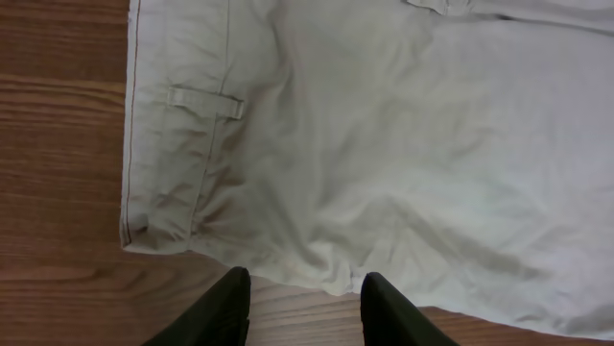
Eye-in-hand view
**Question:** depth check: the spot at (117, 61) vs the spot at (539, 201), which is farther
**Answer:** spot at (539, 201)

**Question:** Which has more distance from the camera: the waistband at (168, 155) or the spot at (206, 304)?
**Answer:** waistband at (168, 155)

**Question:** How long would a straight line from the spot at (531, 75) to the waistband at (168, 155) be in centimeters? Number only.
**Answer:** 29.7

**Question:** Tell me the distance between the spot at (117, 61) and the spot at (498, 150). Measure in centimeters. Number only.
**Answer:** 30.5

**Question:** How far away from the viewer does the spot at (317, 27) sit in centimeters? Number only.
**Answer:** 23.1

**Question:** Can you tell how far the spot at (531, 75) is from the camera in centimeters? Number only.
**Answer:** 24.7

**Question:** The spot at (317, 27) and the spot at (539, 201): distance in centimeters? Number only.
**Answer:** 23.9

